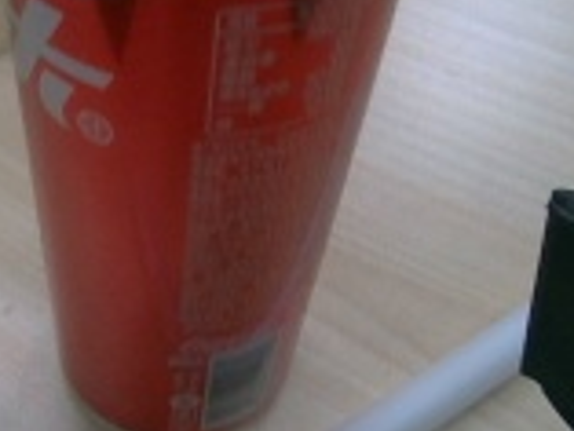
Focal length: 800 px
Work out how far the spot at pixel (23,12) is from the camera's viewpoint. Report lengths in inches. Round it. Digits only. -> 4
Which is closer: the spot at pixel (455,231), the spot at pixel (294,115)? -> spot at pixel (294,115)
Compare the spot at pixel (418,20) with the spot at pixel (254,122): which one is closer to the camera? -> spot at pixel (254,122)
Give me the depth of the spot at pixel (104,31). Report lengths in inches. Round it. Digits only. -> 4
